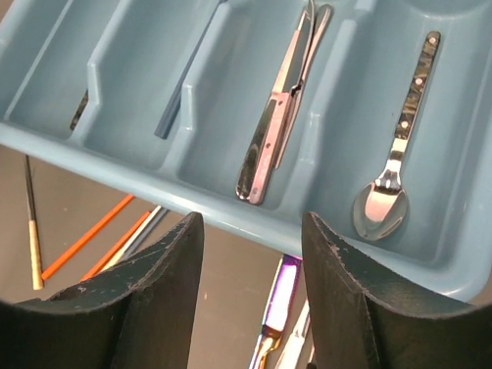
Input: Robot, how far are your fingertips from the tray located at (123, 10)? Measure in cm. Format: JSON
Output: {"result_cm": 34.5}
